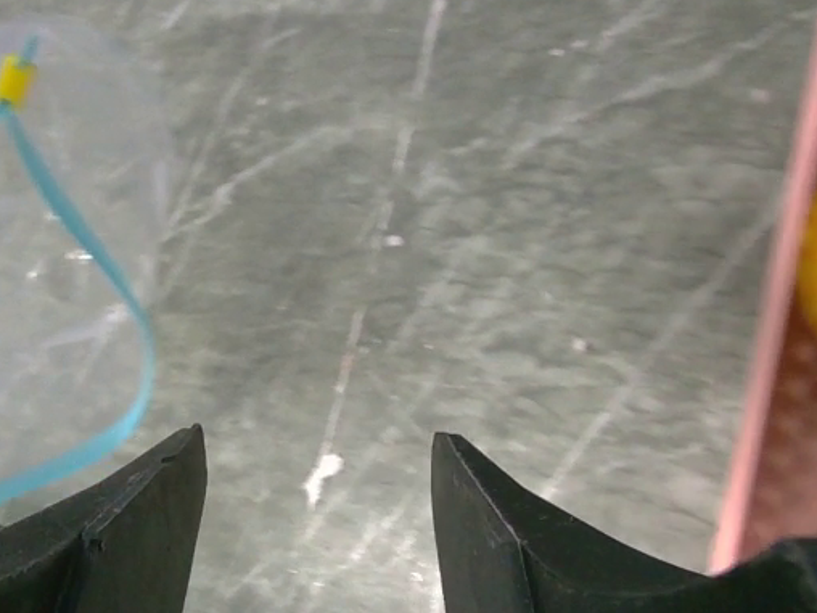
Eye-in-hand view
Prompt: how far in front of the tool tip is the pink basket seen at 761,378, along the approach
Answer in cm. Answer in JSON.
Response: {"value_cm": 5.6}

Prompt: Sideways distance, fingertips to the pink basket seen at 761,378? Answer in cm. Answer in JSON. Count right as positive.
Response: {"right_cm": 13.8}

